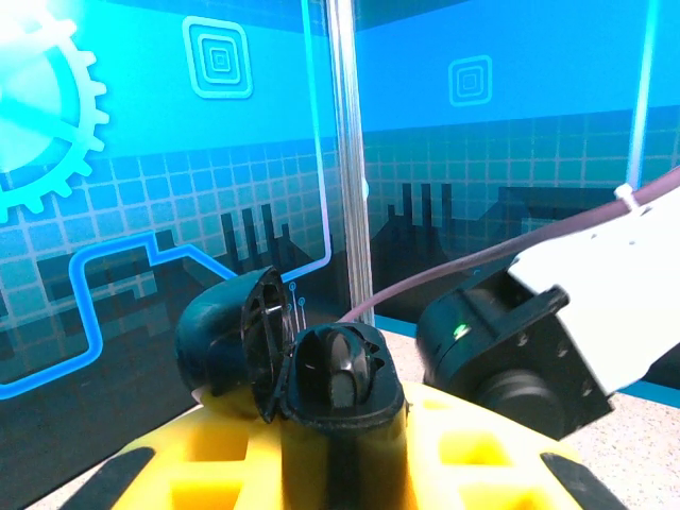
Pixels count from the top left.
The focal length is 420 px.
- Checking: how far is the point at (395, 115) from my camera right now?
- 80.4 centimetres or so.
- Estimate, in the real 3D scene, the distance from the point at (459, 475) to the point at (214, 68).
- Around 69.9 centimetres, point to point.
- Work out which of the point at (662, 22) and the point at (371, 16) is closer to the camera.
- The point at (662, 22) is closer to the camera.
